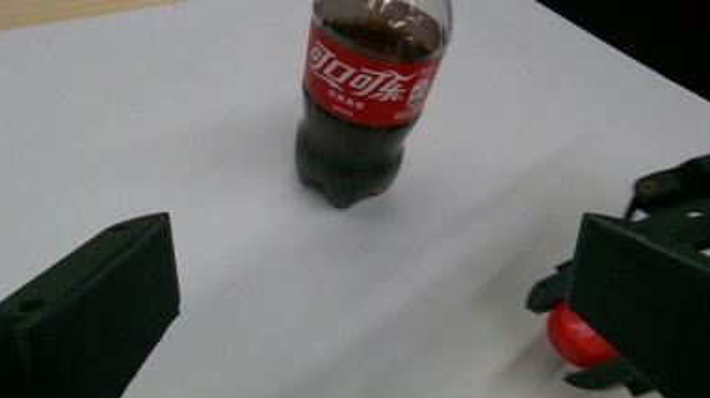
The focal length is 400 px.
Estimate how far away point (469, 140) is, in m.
0.295
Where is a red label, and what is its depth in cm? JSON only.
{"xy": [368, 90], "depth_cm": 16.8}
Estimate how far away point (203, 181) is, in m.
0.226
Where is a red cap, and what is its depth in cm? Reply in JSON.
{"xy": [582, 348], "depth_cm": 16.4}
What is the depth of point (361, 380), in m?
0.177
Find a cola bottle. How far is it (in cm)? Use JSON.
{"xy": [380, 39], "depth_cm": 15.7}
